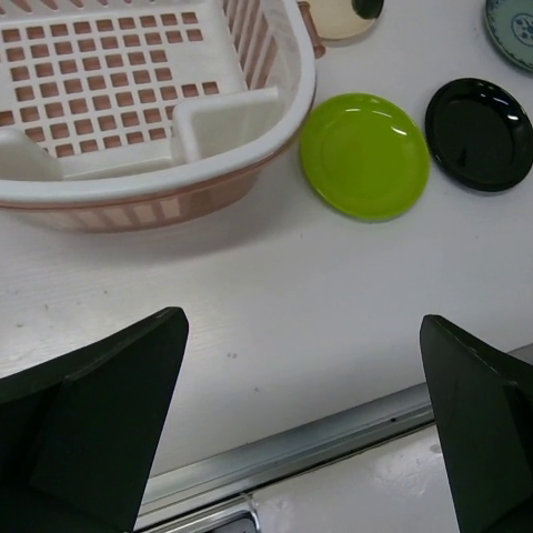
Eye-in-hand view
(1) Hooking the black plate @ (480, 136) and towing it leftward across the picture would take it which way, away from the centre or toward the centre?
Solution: Toward the centre.
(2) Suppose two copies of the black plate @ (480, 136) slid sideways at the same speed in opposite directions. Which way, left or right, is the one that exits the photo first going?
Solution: Right.
